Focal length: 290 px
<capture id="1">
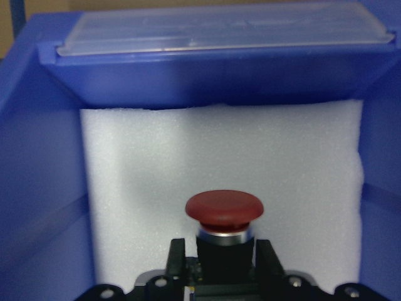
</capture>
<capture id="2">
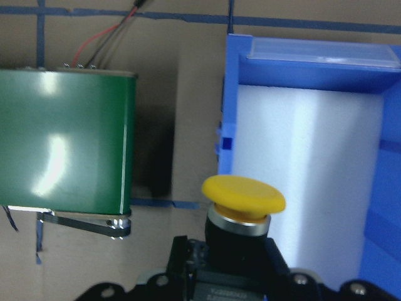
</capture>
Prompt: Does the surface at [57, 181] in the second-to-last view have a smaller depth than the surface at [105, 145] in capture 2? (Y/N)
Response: Y

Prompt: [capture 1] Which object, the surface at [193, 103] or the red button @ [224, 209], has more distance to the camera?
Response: the surface at [193, 103]

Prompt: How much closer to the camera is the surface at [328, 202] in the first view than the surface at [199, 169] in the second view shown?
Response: 0.199 meters

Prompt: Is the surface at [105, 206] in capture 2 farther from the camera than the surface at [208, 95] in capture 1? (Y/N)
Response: Y

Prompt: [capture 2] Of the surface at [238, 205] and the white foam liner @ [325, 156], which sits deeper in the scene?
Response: the white foam liner @ [325, 156]

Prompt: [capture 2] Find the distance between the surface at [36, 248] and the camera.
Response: 0.405 meters

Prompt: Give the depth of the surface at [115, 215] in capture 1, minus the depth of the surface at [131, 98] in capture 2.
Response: -0.127 meters

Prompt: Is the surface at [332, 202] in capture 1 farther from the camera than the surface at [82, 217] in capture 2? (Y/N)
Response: N

